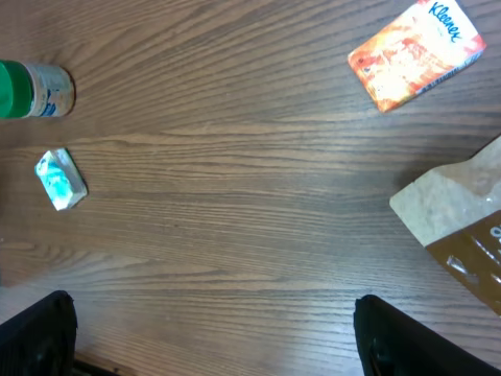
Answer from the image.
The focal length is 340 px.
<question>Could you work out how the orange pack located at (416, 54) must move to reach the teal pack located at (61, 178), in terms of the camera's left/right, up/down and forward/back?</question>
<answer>left: 35.4 centimetres, then down: 8.1 centimetres, then forward: 21.6 centimetres</answer>
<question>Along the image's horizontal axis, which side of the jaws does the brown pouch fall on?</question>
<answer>right</answer>
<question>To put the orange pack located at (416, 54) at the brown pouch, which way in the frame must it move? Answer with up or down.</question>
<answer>down</answer>
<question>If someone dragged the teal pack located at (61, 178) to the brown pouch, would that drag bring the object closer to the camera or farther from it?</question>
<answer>closer</answer>
